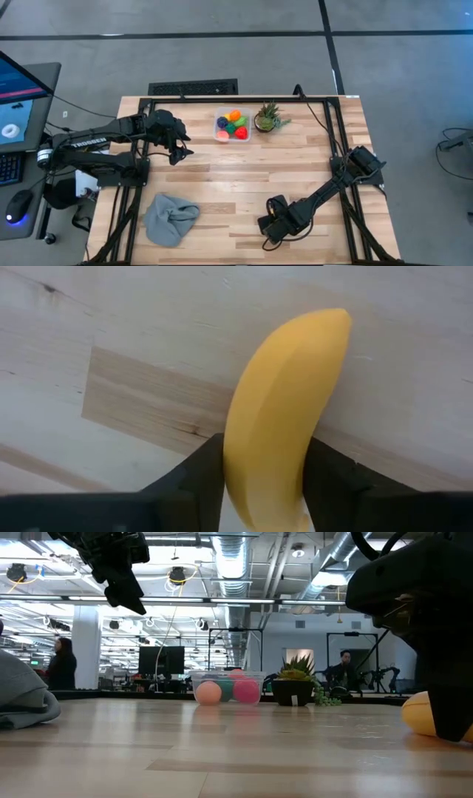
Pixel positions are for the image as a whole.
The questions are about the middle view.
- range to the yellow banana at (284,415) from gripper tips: 32mm.
